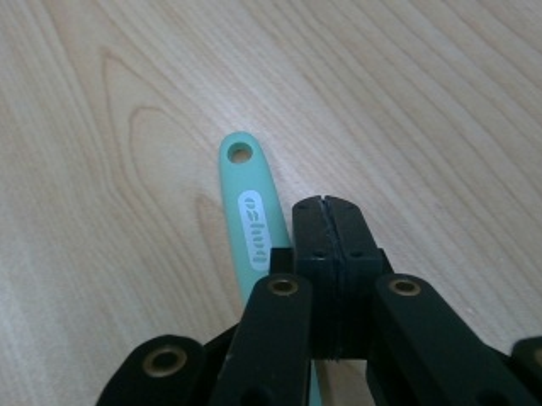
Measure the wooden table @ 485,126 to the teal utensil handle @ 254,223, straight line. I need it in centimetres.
The vector from the wooden table @ 485,126 to the teal utensil handle @ 254,223 has a length of 8.6 centimetres.
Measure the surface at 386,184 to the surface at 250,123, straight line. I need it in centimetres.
The vector from the surface at 386,184 to the surface at 250,123 has a length of 5.1 centimetres.
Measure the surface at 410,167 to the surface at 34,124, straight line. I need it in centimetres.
The vector from the surface at 410,167 to the surface at 34,124 has a length of 13.2 centimetres.
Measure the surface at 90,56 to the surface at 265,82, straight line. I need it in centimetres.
The vector from the surface at 90,56 to the surface at 265,82 has a length of 6.8 centimetres.
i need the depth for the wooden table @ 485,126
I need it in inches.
The range from the camera to the wooden table @ 485,126 is 4.8 inches.
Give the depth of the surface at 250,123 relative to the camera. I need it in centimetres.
Along the camera's viewing axis, the surface at 250,123 is 12.9 centimetres out.
